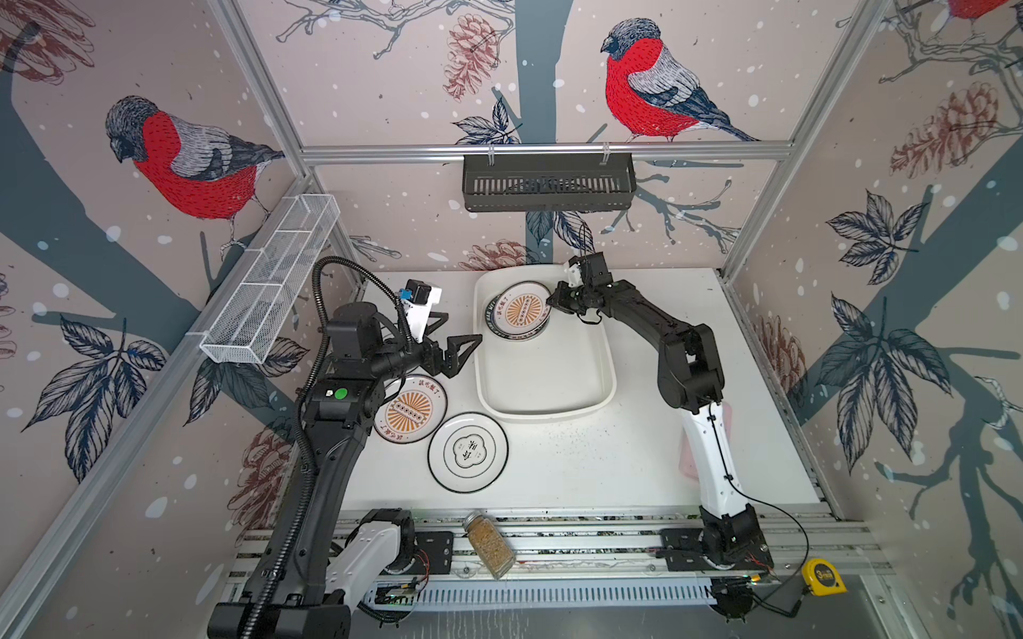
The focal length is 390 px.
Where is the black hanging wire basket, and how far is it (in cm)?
(506, 185), 108.0 cm
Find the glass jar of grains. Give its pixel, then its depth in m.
(489, 539), 0.723 m
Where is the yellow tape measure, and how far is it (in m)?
(820, 577), 0.697 m
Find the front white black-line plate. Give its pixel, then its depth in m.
(468, 452), 0.871 m
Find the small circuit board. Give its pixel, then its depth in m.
(385, 596), 0.719 m
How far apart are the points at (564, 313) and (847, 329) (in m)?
0.600
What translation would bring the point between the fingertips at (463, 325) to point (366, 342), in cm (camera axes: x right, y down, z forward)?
-10.9, 1.5, -16.0
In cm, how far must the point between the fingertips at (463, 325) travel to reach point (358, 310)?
20.1
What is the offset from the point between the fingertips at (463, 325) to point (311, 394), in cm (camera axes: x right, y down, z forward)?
-16.3, 7.8, -20.0
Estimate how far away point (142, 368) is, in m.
0.584
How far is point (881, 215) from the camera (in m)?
0.706
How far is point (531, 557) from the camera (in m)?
0.756
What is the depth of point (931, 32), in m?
0.623
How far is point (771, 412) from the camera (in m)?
0.944
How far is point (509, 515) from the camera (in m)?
0.816
